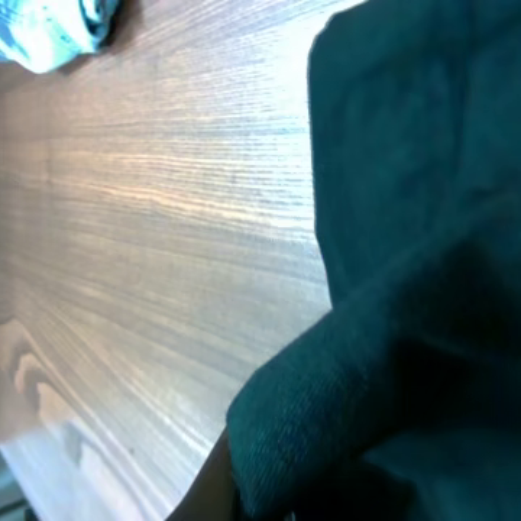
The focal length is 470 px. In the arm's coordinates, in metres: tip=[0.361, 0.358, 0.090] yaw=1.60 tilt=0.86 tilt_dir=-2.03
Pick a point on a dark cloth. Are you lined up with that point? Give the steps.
Dark cloth: at (507, 381)
Going straight down, the gripper lands at: (476, 346)
Offset right in the picture ≈ 0.020 m
Offset up in the picture ≈ -0.001 m
Picture right, in the arm's axes = (cos(yaw), sin(yaw)) = (cos(1.60), sin(1.60)) = (-0.029, 1.000)
Picture up, in the arm's axes = (-sin(yaw), cos(yaw)) = (-1.000, -0.029)
Move = offset right × picture right + offset up × picture up = 0.020 × (-0.029, 1.000) + (-0.001) × (-1.000, -0.029) = (0.000, 0.020) m
New position = tip + move = (0.361, 0.358) + (0.000, 0.020) = (0.361, 0.378) m
Length of the move = √(0.000² + 0.020²) = 0.02000 m
Lined up (within 0.02 m)? 0.02000 ≥ 0.02, so no
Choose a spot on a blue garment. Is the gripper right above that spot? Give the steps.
Blue garment: at (35, 34)
Going straight down, the gripper lands at: (476, 346)
Offset right in the picture ≈ -0.344 m
Offset up in the picture ≈ 0.197 m
Picture right, in the arm's axes = (cos(yaw), sin(yaw)) = (cos(1.60), sin(1.60)) = (-0.029, 1.000)
Picture up, in the arm's axes = (-sin(yaw), cos(yaw)) = (-1.000, -0.029)
Move = offset right × picture right + offset up × picture up = -0.344 × (-0.029, 1.000) + 0.197 × (-1.000, -0.029) = (-0.187, -0.350) m
New position = tip + move = (0.361, 0.358) + (-0.187, -0.350) = (0.174, 0.008) m
Length of the move = √((-0.187)² + (-0.350)²) = 0.397 m
Lined up (within 0.02 m)? 0.397 ≥ 0.02, so no
